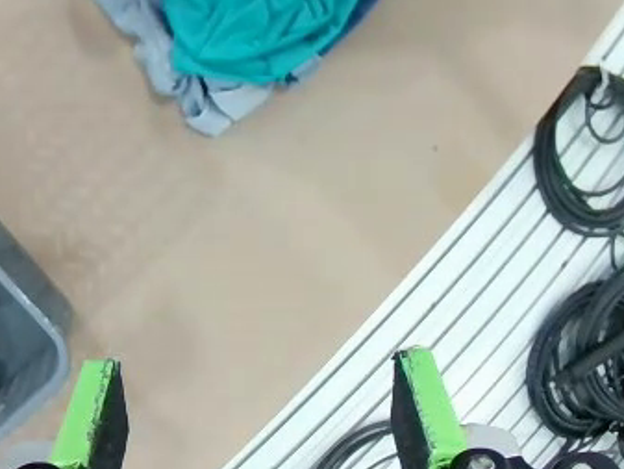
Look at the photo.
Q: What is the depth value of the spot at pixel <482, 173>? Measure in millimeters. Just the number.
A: 527
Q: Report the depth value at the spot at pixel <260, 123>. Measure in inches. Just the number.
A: 18.9
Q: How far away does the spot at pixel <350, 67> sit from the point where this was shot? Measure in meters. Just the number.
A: 0.494
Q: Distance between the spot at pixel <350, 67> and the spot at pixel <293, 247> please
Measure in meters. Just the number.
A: 0.140
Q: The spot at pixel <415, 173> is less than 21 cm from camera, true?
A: no
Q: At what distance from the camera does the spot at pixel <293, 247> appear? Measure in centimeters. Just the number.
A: 49.4
